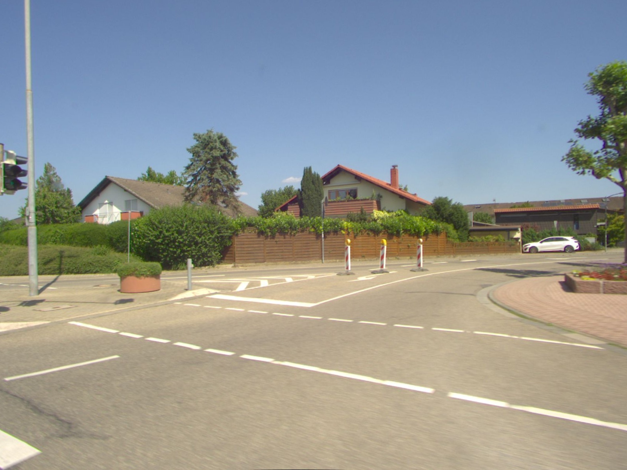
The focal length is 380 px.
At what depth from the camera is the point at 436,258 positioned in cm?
2791

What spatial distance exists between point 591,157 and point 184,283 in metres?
16.4

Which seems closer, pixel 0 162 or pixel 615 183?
pixel 0 162

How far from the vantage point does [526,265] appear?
23271 millimetres

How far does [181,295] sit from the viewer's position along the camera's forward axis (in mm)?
10602

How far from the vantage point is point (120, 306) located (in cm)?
915

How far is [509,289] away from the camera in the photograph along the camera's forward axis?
12429 mm

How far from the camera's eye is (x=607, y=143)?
15762 millimetres

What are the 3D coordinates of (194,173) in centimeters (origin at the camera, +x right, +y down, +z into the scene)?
(-737, -364, 2354)

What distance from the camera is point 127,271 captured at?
451 inches

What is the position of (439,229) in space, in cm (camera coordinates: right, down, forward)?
(896, -35, 2791)

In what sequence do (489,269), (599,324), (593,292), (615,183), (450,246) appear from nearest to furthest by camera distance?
(599,324)
(593,292)
(615,183)
(489,269)
(450,246)

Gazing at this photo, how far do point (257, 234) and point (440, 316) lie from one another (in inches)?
599

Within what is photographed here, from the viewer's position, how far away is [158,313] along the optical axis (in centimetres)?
831

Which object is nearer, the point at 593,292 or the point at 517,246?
the point at 593,292

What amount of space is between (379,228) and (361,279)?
414 inches

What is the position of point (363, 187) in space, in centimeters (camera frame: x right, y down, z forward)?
(420, -391, 3321)

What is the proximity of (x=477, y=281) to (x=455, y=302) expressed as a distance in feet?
19.9

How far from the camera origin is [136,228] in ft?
75.0

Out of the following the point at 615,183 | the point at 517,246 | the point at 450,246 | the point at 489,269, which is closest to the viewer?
the point at 615,183

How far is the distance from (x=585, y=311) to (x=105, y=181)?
35.8m

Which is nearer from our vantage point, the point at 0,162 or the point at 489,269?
the point at 0,162

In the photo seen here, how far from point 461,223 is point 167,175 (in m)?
51.1
